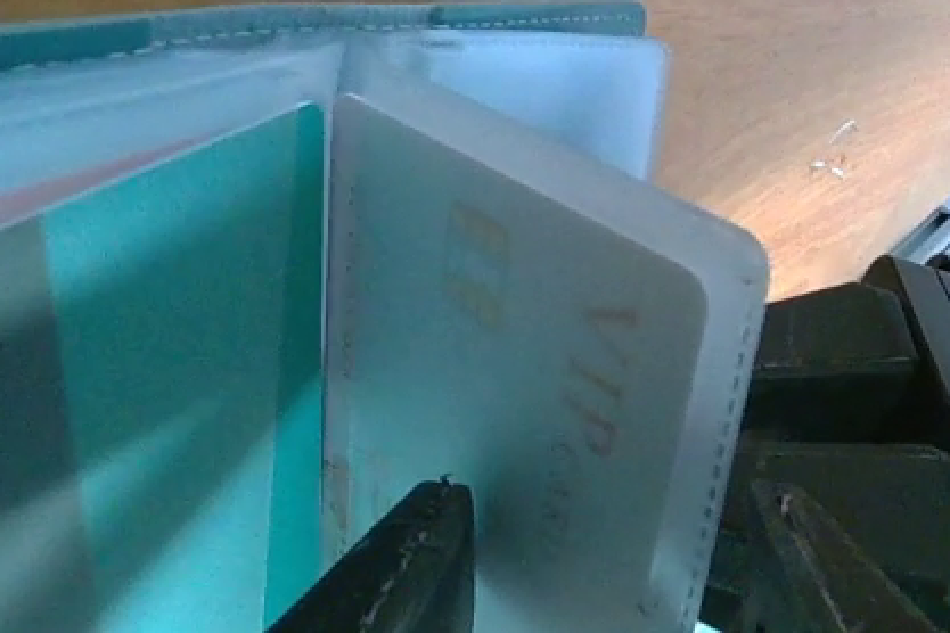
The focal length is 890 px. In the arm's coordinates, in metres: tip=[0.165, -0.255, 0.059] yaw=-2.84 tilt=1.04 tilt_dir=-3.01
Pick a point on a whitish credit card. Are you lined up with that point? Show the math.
Whitish credit card: at (543, 406)
Going straight down, the gripper lands at: (389, 416)
Error right in the picture ~ -0.003 m
Error up in the picture ~ 0.020 m
Picture right, in the arm's axes = (cos(yaw), sin(yaw)) = (cos(-2.84), sin(-2.84)) = (-0.955, -0.297)
Picture up, in the arm's axes = (-sin(yaw), cos(yaw)) = (0.297, -0.955)
Move = error right * picture right + error up * picture up = -0.003 * (-0.955, -0.297) + 0.020 * (0.297, -0.955) = (0.009, -0.018) m
Goal = tip + move = (0.165, -0.255) + (0.009, -0.018) = (0.174, -0.273) m
Distance to move = sqrt(0.009**2 + (-0.018)**2) = 0.02012 m
Lined up (within 0.02 m)? 0.02012 >= 0.02, so no
